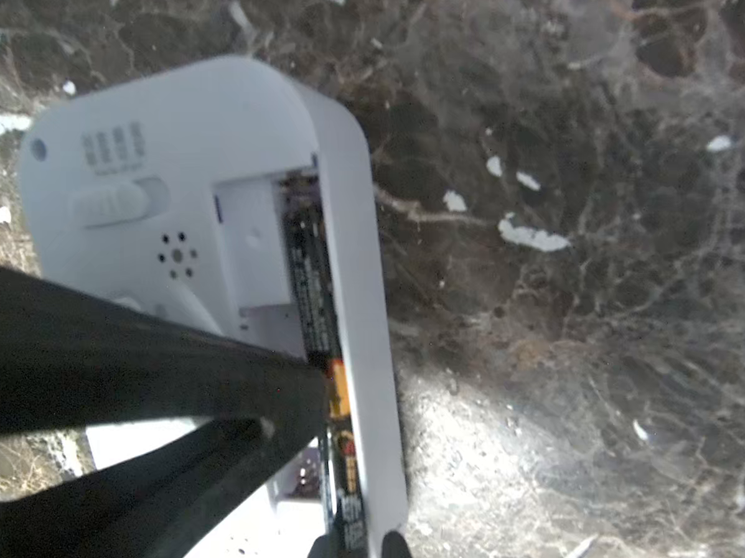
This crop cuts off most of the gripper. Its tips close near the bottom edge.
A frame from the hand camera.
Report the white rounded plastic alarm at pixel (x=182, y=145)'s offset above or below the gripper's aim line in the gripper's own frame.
up: 7.9 cm
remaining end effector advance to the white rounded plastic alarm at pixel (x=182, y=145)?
2.4 cm
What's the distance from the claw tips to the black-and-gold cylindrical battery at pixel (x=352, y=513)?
0.8 cm
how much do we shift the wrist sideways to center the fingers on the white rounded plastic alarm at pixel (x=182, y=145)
left: 3.4 cm
